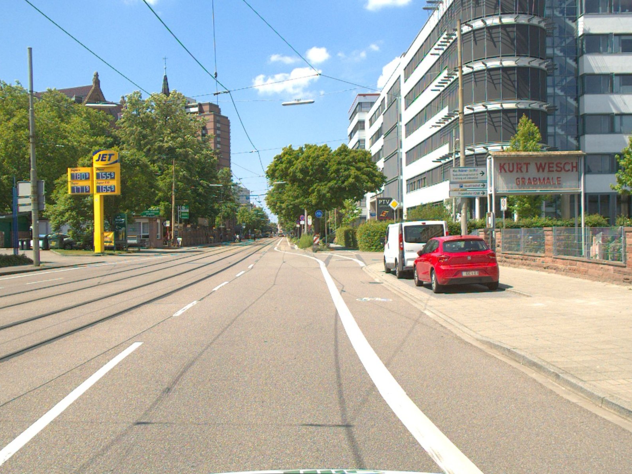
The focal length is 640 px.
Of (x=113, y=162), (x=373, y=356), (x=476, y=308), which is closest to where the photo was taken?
(x=373, y=356)

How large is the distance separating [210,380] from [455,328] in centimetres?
548

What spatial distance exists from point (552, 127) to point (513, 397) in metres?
51.4

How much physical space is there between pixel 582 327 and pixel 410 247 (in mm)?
12729

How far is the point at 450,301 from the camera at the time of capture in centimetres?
1485

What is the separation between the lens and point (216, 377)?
6.92 m

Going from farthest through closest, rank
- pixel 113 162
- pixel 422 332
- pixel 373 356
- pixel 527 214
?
pixel 113 162, pixel 527 214, pixel 422 332, pixel 373 356

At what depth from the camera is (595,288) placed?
49.6 feet

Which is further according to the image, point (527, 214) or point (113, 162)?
point (113, 162)

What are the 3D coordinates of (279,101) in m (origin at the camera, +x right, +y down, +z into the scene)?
(-1.92, -6.83, 33.68)

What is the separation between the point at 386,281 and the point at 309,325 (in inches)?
449

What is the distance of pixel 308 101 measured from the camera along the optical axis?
110 feet

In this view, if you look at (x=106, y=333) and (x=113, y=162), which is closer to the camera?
(x=106, y=333)

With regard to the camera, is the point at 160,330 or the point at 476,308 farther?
the point at 476,308

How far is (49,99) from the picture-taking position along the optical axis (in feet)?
258

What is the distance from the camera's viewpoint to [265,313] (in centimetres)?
1259

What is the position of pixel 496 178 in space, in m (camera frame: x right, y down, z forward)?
(8.05, -2.48, 28.66)

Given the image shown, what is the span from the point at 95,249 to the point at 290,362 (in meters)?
46.2

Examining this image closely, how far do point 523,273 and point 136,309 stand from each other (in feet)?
40.5

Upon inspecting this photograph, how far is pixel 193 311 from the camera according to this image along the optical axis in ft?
42.3

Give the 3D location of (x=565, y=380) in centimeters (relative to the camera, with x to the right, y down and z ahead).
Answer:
(262, 143, 677)

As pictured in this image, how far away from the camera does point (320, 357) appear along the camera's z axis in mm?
8075

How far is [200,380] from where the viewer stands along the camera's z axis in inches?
267
